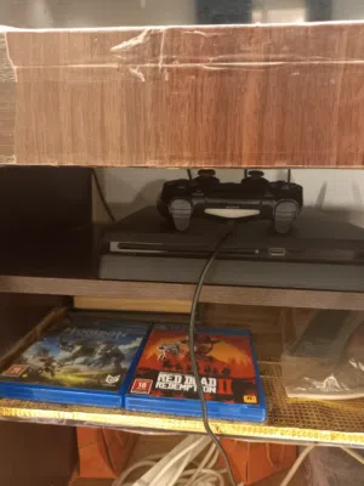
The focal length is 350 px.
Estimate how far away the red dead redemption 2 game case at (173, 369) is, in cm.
41.9
